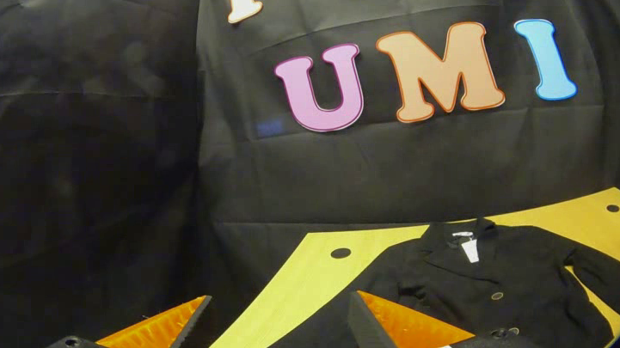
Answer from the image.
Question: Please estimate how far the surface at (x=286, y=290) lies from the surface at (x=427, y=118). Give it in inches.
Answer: That's roughly 24.8 inches.

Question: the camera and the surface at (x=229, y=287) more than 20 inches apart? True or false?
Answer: True.

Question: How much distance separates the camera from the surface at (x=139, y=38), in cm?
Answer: The camera is 65.3 centimetres from the surface at (x=139, y=38).

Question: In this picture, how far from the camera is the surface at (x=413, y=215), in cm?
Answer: Looks like 79.6 centimetres.

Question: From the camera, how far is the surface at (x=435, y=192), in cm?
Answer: I'd say 75.9 centimetres.

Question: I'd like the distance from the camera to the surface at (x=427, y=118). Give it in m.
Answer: It's roughly 0.718 metres from the lens.

